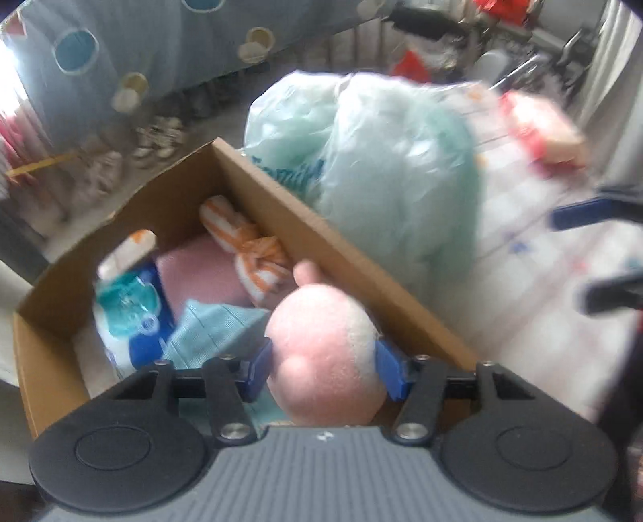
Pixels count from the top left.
the orange-striped toy camera depth - 278 mm
measured distance the spot at [537, 281] to the teal cloth near [209, 333] - 354 mm
blue-and-white pack pixel - [129, 317]
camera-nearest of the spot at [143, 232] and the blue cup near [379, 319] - No blue cup in this image
Euclidean the spot at [80, 199]–the pink plush toy near [322, 361] - 1529 mm
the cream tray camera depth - Not in view
